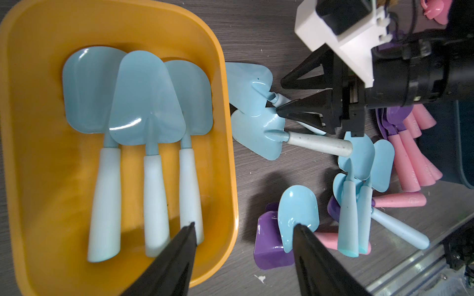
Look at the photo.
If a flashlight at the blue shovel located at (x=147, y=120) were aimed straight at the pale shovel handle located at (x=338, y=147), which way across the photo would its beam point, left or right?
right
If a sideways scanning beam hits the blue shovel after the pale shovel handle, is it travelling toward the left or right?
left
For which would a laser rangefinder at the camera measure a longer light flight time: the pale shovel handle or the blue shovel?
the pale shovel handle
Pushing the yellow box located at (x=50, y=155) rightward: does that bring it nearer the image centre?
yes
